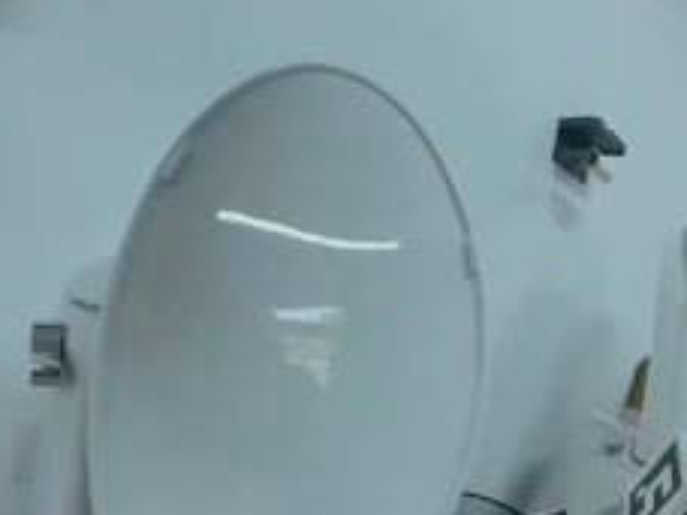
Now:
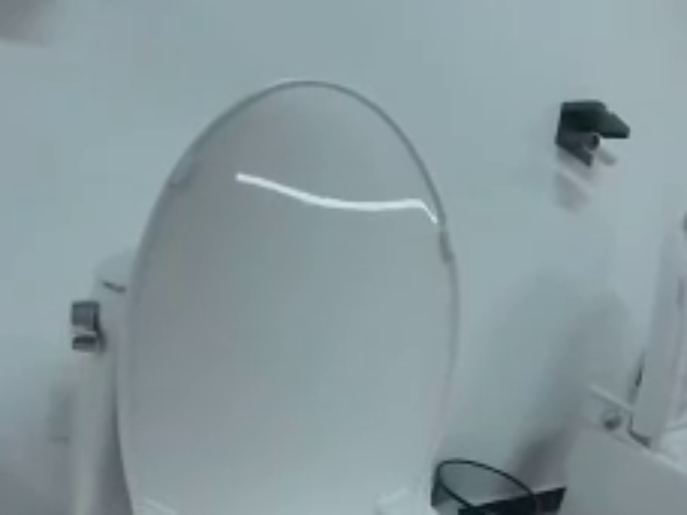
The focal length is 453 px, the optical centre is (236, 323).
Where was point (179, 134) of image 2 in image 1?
[163, 135]
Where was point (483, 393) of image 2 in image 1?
[480, 419]
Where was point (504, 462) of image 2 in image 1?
[499, 490]
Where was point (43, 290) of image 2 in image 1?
[6, 309]
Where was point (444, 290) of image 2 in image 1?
[466, 310]
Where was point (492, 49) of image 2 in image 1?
[491, 60]
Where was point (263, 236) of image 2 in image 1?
[268, 244]
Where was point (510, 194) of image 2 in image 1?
[508, 211]
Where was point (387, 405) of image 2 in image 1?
[405, 443]
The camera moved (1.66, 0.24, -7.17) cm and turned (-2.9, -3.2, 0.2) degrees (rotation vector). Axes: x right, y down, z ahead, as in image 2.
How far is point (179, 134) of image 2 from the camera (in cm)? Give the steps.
In image 1: (163, 135)
Lens distortion: too large to triangulate
Estimated depth ~ 59.6 cm
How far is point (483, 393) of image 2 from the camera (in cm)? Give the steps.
In image 1: (480, 419)
Lens distortion: too large to triangulate
Estimated depth ~ 97.3 cm
